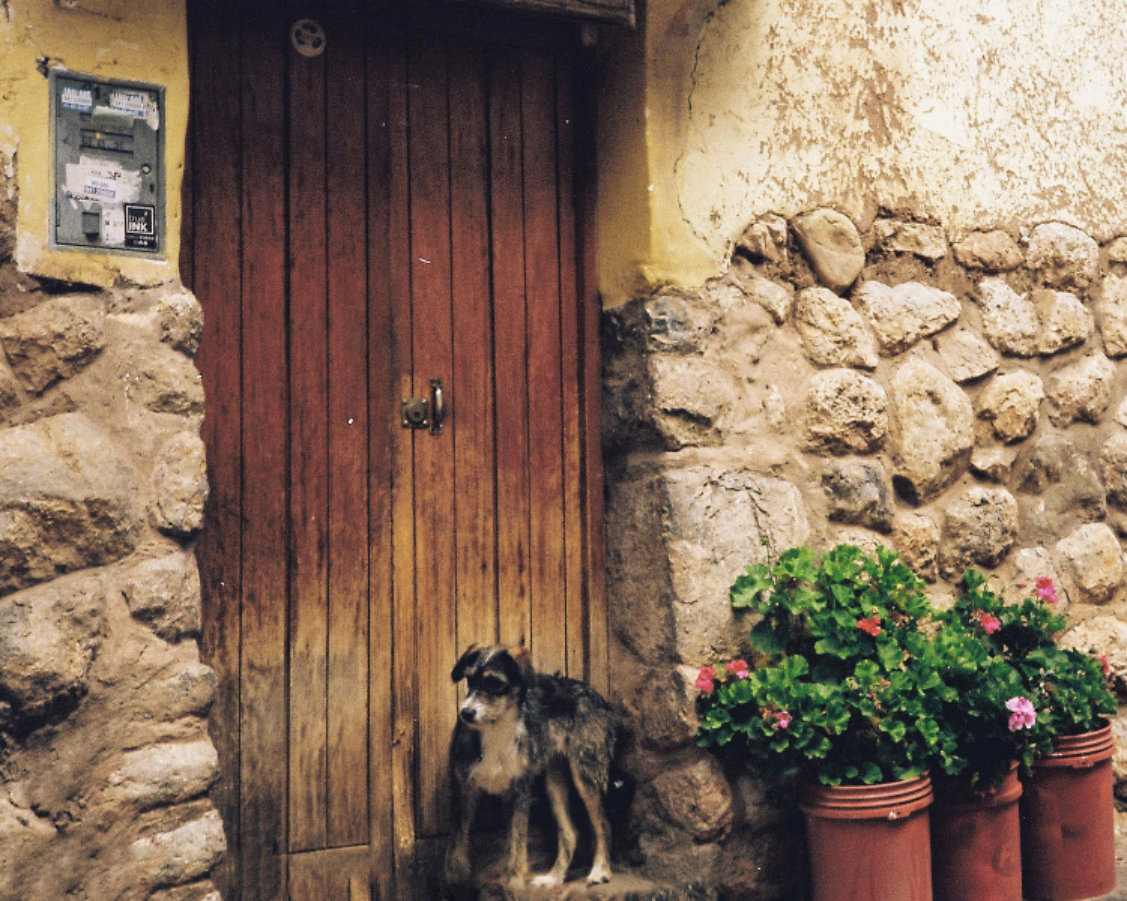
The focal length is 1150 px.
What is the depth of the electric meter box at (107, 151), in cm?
242.2
